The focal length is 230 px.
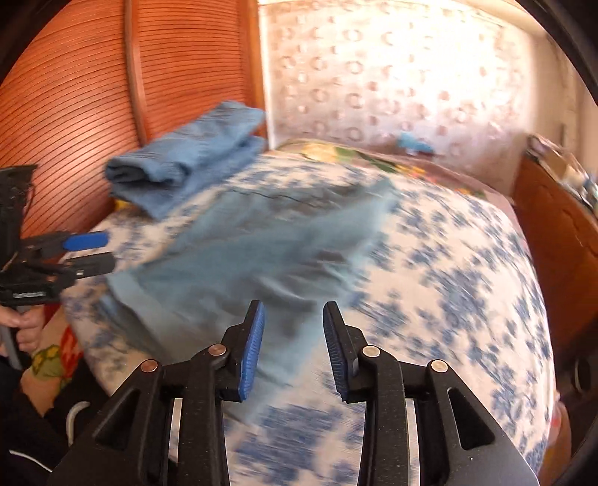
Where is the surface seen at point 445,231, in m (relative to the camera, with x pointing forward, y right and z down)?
(0.252, 0.199, -0.021)

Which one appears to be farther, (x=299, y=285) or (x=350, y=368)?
(x=299, y=285)

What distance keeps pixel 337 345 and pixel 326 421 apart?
0.256 feet

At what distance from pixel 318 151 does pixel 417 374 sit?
4.365 ft

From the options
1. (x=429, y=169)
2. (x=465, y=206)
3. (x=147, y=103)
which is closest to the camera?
(x=465, y=206)

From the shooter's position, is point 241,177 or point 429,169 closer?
point 241,177

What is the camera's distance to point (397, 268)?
0.212m

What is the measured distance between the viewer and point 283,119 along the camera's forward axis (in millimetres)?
2076

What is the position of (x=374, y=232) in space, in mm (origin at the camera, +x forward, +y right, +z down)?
(237, 89, -16)

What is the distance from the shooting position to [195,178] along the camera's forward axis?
0.332 metres

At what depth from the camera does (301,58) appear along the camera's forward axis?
5.166 feet

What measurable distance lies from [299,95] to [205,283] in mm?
2214

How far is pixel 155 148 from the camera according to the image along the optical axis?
26.7 cm

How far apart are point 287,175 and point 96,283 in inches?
13.65

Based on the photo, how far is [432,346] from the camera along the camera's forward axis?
14.6cm

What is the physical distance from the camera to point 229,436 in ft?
0.352

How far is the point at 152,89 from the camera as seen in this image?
0.625 metres
